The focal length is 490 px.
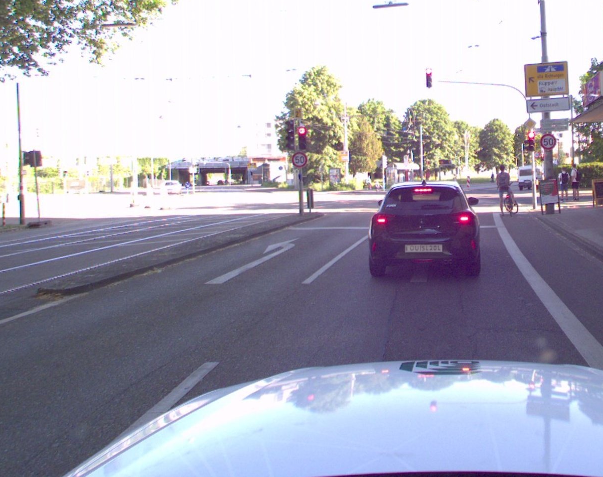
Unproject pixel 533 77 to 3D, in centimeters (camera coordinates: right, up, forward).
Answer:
(815, 559, 1538)

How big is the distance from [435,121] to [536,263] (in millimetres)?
68939

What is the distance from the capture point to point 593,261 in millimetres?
7342

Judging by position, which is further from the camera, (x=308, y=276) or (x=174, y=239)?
(x=174, y=239)

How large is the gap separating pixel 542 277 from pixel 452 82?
14836mm

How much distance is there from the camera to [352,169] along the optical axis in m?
64.9

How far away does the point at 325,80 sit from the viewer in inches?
2304

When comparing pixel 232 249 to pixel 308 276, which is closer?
pixel 308 276

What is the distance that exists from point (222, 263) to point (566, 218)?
9.87m

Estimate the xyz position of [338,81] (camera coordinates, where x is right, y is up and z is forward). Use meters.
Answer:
(4.74, 19.25, 59.68)

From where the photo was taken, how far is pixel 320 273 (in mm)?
7981

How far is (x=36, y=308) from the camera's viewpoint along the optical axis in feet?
22.8

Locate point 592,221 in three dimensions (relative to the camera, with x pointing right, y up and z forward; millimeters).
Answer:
(7794, 359, 11697)

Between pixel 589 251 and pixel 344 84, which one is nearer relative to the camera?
pixel 589 251

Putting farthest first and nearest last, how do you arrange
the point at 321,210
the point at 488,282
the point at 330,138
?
the point at 330,138, the point at 321,210, the point at 488,282

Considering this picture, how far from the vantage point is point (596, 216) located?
12.7m

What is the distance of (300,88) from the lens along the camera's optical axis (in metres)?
58.6

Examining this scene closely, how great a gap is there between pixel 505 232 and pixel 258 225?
7.16 metres

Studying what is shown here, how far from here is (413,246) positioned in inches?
274

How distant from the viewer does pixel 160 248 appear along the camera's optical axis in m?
12.1

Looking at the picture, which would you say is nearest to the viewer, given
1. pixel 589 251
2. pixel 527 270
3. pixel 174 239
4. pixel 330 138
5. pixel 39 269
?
pixel 527 270

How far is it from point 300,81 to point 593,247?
58.0m

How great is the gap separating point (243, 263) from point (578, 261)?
584cm
